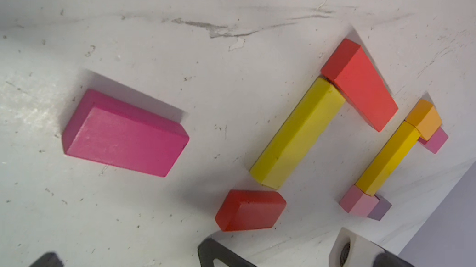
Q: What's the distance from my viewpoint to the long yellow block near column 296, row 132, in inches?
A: ~9.1 inches.
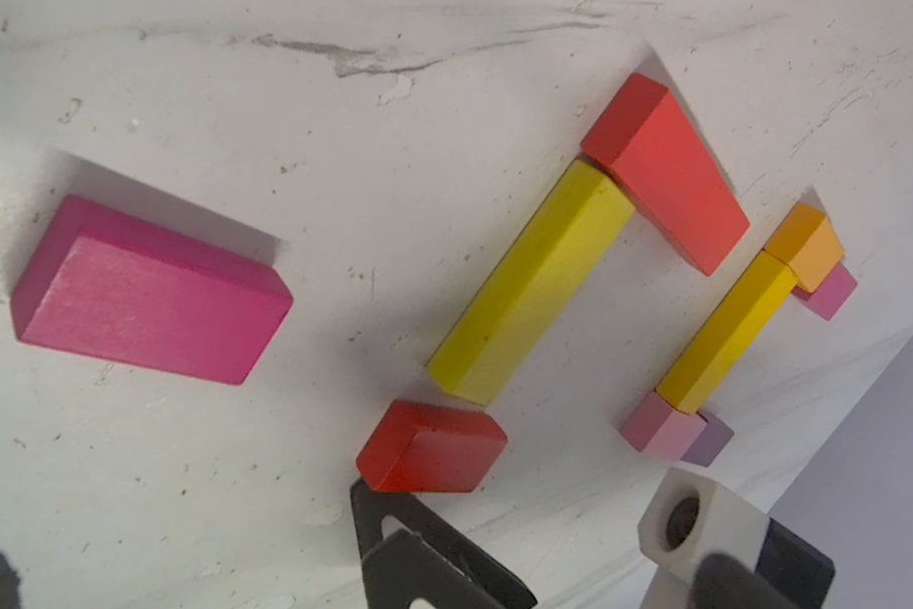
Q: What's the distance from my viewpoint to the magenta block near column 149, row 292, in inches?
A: ~6.0 inches.
